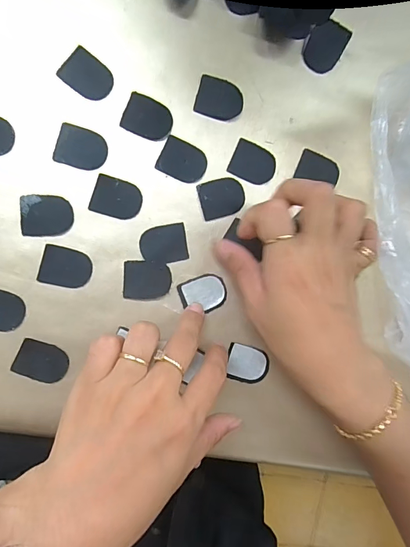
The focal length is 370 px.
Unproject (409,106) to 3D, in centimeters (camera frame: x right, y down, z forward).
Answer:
(13.6, -11.1, 24.8)

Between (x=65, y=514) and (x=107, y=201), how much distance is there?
0.19 metres

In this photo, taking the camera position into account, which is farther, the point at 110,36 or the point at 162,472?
the point at 110,36

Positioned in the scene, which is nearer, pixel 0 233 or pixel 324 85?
pixel 0 233

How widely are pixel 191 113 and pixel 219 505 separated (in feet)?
1.19

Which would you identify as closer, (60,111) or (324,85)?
(60,111)

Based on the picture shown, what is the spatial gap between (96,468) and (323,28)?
326 mm

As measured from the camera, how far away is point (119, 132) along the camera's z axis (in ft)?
0.87

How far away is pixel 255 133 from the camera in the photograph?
11.04 inches

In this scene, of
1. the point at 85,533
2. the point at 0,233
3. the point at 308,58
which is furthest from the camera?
the point at 308,58

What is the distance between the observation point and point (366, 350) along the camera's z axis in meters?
0.25

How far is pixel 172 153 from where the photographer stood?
0.886 feet

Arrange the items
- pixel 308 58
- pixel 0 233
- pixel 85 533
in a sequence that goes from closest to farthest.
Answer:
pixel 85 533
pixel 0 233
pixel 308 58

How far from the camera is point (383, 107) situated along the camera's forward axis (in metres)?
0.23

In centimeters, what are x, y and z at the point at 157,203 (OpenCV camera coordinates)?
(-3.5, -5.1, 27.1)

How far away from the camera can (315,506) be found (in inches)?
44.09

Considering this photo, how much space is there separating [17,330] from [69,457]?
10.9 centimetres

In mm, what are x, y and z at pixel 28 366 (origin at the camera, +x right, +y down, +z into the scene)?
(-123, 65, 259)

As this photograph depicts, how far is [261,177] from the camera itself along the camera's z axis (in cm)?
28.1

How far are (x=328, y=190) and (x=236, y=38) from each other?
0.14m

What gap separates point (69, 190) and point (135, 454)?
0.579ft

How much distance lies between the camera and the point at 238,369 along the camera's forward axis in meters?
0.28

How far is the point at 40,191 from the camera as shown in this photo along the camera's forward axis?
257 millimetres
